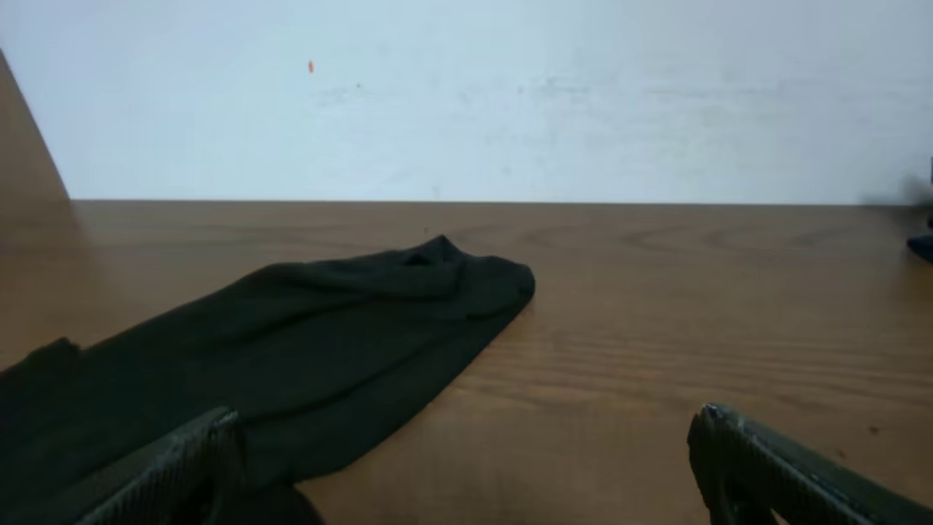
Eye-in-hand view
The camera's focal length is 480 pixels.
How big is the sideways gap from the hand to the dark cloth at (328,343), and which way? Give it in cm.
left by 10.7
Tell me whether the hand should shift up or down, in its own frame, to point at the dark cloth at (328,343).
down
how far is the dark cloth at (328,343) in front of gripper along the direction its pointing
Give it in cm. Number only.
22.6
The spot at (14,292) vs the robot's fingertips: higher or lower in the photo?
higher
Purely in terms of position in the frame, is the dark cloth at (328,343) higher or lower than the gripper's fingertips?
higher
